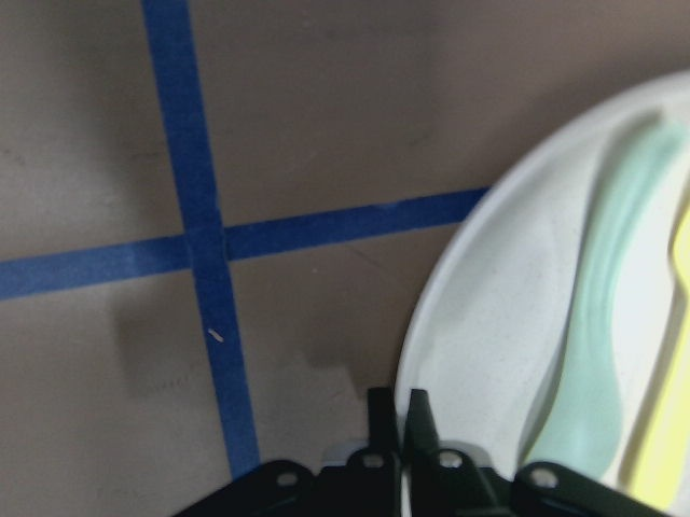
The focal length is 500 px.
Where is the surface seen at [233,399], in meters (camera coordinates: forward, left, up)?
(0.169, 0.039, -0.048)

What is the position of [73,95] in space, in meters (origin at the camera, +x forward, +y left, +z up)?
(0.128, 0.071, 0.042)

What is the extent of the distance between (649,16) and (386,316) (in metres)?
0.139

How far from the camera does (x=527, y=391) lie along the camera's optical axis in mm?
202

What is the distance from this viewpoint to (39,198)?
0.133 metres

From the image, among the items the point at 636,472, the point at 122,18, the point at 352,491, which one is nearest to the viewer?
the point at 352,491

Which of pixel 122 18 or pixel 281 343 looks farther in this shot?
pixel 281 343

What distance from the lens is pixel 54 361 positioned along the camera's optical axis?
148 mm

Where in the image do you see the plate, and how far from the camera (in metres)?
(484, 323), 0.189 metres

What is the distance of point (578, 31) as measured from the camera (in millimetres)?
166

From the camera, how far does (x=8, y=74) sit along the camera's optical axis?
12.2 centimetres

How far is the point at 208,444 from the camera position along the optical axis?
172 mm

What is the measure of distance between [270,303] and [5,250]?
2.93 inches

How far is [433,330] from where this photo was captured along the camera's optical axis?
18.3 centimetres

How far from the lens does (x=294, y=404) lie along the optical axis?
0.177 metres

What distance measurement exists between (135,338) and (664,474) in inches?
9.53

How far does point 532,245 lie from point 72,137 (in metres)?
0.153

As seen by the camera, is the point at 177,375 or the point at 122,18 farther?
the point at 177,375
